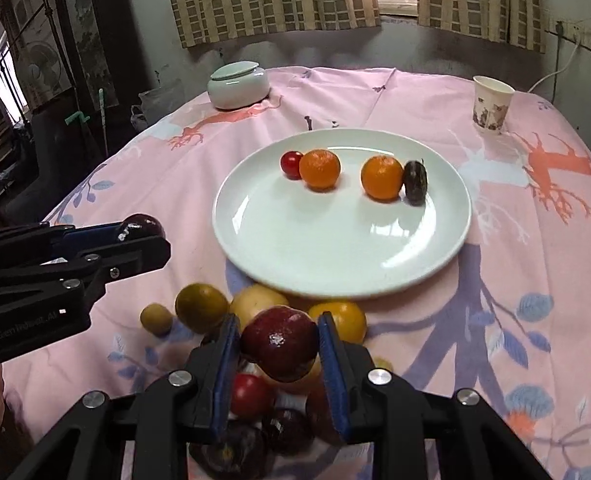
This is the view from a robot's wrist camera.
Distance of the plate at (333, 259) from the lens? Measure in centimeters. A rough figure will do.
26cm
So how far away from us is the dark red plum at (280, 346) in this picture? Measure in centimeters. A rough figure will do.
10cm
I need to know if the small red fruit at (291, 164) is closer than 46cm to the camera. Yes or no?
yes
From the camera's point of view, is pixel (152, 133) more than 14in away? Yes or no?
yes
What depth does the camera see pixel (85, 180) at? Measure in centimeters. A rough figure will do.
46cm
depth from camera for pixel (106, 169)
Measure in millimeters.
468mm
